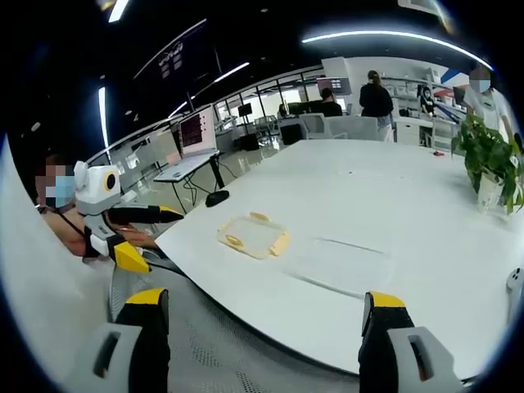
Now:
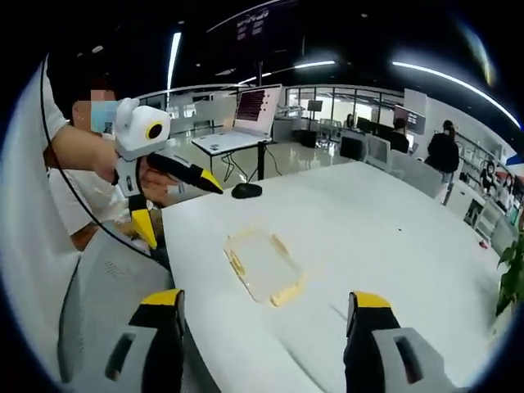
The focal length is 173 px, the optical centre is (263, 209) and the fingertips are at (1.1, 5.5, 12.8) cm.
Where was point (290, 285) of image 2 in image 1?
[278, 236]
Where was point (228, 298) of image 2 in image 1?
[235, 266]
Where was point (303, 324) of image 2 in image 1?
[303, 257]
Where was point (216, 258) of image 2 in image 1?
[213, 247]
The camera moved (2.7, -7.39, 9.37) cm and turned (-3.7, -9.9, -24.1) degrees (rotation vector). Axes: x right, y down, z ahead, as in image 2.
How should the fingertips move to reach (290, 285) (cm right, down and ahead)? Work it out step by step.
Match in image 1: (278, 236)
Lens distortion: too large to triangulate
Depth by eye ≈ 29.1 cm
Right of the camera ≈ 4.9 cm
Down from the camera ≈ 13.9 cm
Offset = (right, down, depth) - fingertips = (4.9, 13.9, 29.1) - (1.1, 5.5, 12.8) = (3.8, 8.4, 16.3) cm
Between the fingers? no
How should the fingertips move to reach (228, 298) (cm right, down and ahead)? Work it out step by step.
Match in image 1: (235, 266)
Lens distortion: too large to triangulate
Depth by eye ≈ 26.6 cm
Right of the camera ≈ -6.1 cm
Down from the camera ≈ 15.4 cm
Offset = (right, down, depth) - fingertips = (-6.1, 15.4, 26.6) - (1.1, 5.5, 12.8) = (-7.2, 9.9, 13.8) cm
Between the fingers? no
